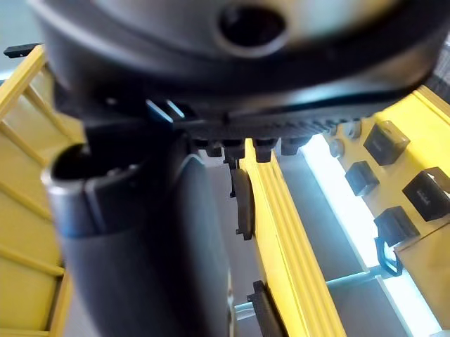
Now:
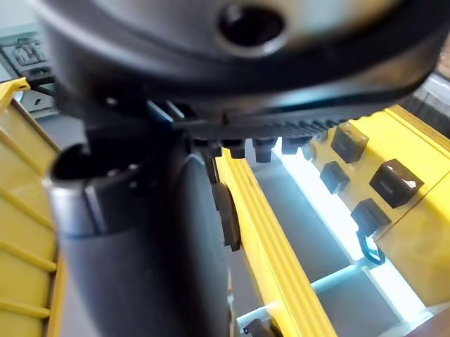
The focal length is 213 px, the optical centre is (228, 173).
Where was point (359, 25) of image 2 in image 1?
on the gripper
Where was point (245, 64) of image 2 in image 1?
on the gripper
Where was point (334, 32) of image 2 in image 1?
on the gripper
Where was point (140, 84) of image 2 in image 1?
on the gripper
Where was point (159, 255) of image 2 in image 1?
on the gripper
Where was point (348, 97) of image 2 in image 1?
on the gripper
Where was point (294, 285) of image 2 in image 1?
[310, 287]
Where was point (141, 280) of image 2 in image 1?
on the gripper
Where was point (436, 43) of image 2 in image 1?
on the gripper
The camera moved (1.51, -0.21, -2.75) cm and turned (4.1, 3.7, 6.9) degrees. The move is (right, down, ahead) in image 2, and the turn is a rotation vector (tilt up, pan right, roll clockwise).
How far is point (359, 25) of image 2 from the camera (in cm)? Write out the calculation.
Match in image 1: it moves with the camera, so can't triangulate
Depth by eye ≈ 4.3 cm
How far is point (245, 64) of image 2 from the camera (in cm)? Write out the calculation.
Match in image 1: it moves with the camera, so can't triangulate
Depth by eye ≈ 4.7 cm
